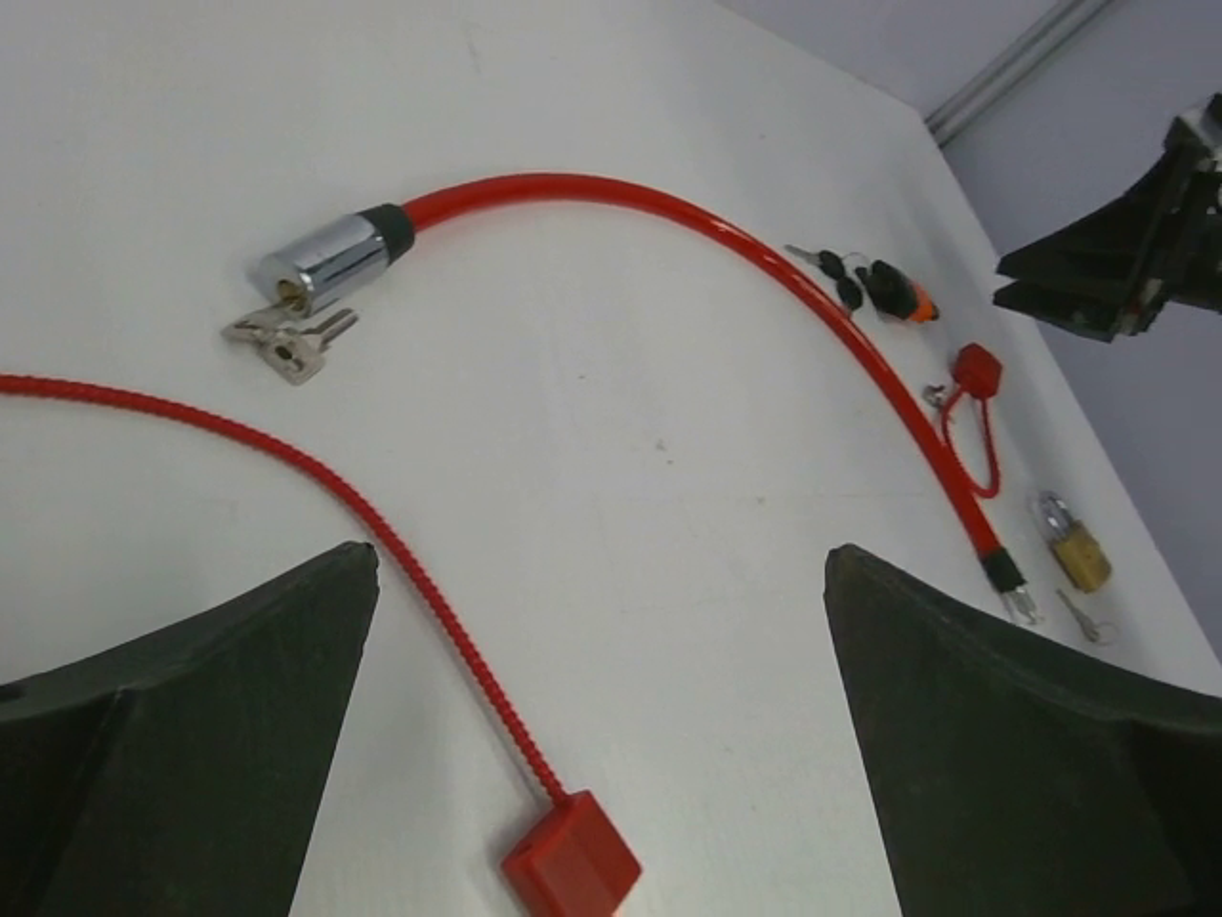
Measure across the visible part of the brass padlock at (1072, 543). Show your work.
Real size ≈ 7.5 cm
Edges: (1041, 492), (1099, 587)
Apparent size = √((1099 - 1041)² + (587 - 492)²) = 111 px
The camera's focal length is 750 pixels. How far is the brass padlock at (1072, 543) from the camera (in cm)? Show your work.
Depth = focal length × real size / apparent size = 750 × 7.5 / 111 = 50.7 cm
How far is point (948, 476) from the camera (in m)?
0.47
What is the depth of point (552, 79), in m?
0.43
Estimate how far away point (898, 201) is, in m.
0.66
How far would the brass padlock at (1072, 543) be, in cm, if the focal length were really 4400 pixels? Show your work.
Depth = focal length × real size / apparent size = 4400 × 7.5 / 111 = 297.3 cm
